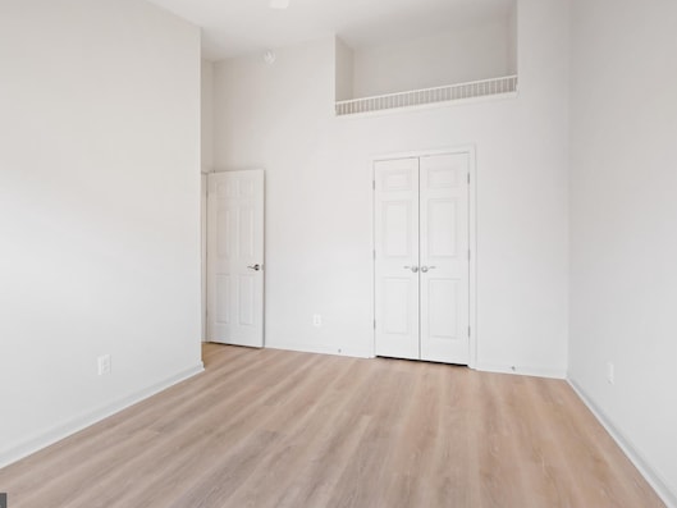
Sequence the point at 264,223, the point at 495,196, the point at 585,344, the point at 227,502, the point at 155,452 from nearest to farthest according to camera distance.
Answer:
the point at 227,502
the point at 155,452
the point at 585,344
the point at 495,196
the point at 264,223

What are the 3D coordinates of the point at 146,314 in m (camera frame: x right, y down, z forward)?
(-1.60, 0.50, 3.22)

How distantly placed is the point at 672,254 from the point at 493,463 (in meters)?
1.42

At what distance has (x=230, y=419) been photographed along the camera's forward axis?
9.09 ft

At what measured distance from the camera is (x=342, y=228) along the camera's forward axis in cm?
431

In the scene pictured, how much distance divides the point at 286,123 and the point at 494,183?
7.78 feet

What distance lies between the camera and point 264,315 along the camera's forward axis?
463cm

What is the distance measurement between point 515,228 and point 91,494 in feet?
12.0

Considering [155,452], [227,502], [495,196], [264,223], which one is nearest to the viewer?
[227,502]

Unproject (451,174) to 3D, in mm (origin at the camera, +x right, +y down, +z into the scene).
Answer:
(1109, -786, 3903)

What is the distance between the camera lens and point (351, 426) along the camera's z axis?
268 centimetres

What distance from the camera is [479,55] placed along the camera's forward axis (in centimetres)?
424

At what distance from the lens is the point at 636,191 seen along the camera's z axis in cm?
228

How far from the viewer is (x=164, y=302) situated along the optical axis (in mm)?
3401

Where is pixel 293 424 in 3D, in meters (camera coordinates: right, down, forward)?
(-0.31, 1.17, 2.70)

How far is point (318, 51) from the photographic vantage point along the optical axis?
4321 mm

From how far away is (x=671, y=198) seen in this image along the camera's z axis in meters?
1.91

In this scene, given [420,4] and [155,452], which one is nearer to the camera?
[155,452]

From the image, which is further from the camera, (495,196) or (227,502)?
(495,196)

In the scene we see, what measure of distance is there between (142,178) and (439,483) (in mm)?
3000

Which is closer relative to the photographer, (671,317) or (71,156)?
(671,317)

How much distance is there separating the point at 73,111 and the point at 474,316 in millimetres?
3711

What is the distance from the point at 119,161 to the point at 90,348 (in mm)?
1398
